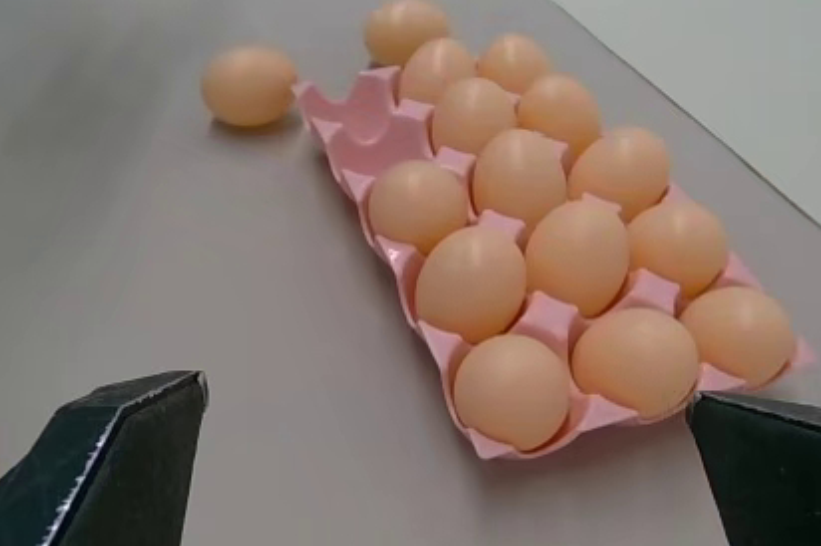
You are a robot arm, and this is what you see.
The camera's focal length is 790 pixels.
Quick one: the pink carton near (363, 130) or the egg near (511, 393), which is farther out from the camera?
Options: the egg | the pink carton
the pink carton
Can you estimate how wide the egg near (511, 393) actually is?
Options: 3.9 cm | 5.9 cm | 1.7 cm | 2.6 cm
3.9 cm
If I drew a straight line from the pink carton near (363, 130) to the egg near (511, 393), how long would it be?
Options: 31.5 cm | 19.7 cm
19.7 cm
